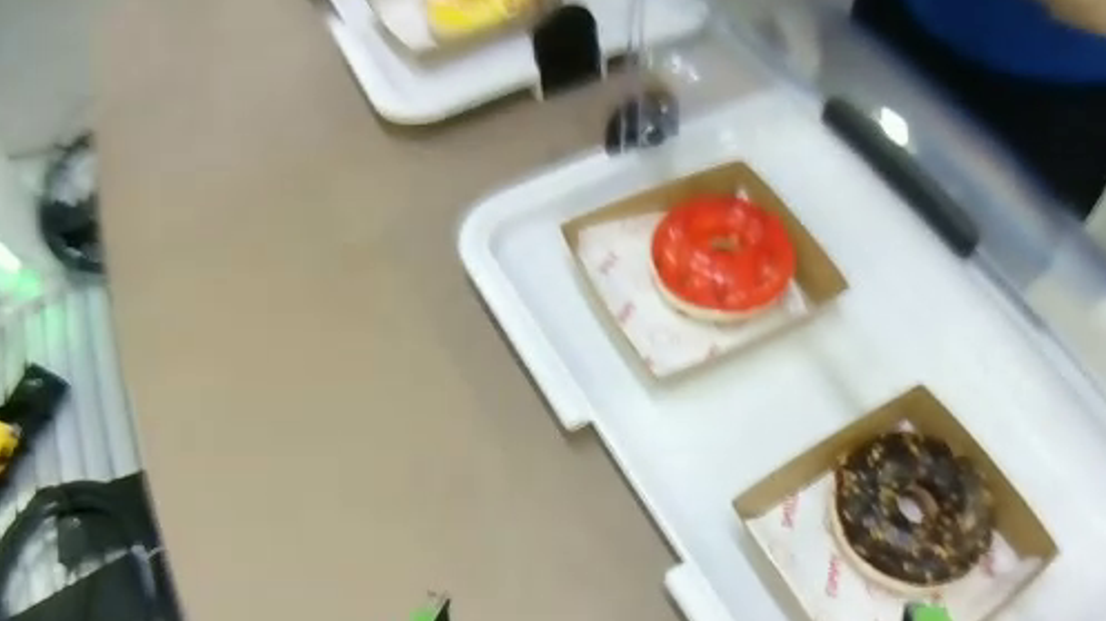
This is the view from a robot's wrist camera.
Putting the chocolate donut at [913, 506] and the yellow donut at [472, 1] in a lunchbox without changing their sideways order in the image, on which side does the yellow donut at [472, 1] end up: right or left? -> left
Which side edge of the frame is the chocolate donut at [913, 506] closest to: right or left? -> right
